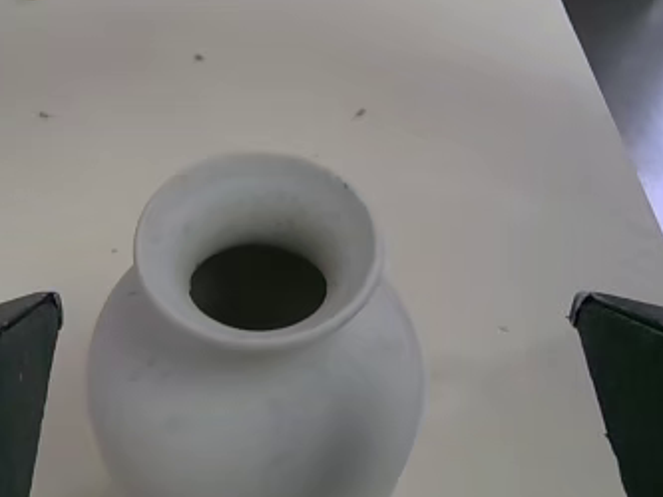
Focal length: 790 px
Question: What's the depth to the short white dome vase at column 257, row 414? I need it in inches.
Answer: 5.6 inches

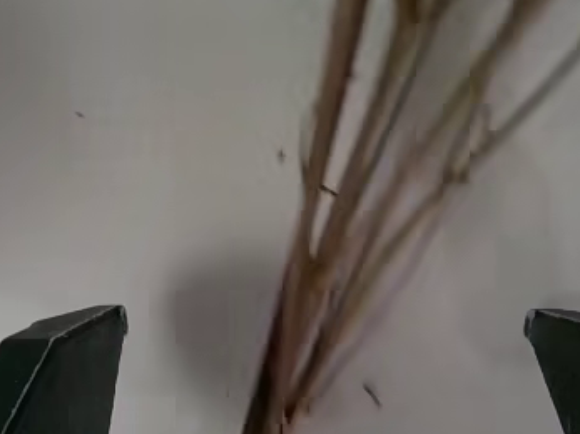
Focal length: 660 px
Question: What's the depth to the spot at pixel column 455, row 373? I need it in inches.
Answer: 4.4 inches

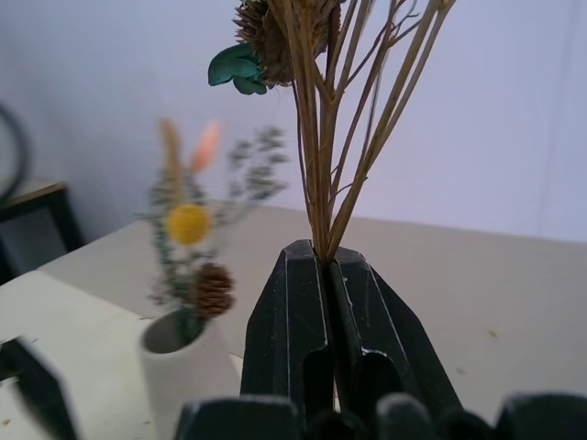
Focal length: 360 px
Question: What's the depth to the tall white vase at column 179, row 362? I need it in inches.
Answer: 9.9 inches

